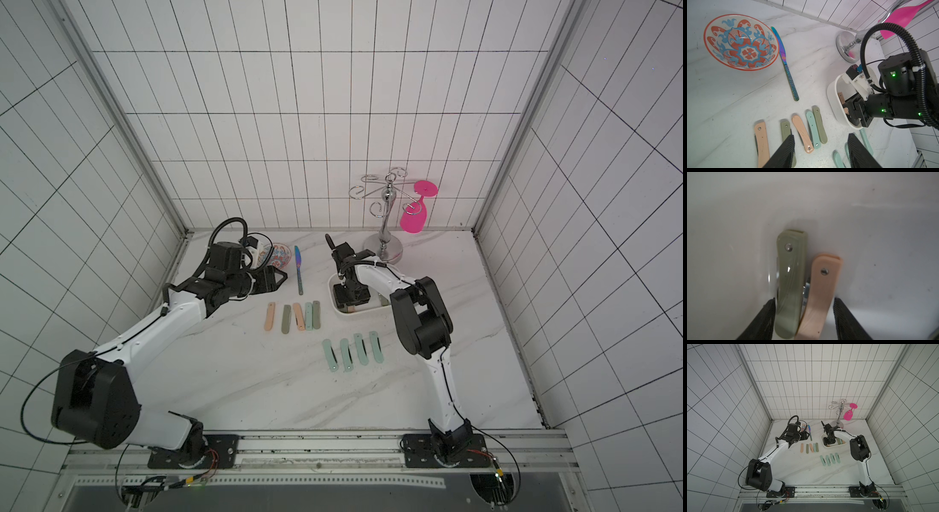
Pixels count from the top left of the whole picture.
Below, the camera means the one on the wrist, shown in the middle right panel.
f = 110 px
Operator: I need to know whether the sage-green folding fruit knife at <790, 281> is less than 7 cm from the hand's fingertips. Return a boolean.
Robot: true
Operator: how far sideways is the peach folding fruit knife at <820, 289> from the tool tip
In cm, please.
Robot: 1.2 right
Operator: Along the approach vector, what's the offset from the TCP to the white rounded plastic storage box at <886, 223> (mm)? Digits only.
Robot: 10
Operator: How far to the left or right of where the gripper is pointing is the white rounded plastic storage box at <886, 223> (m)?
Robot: 0.056 right
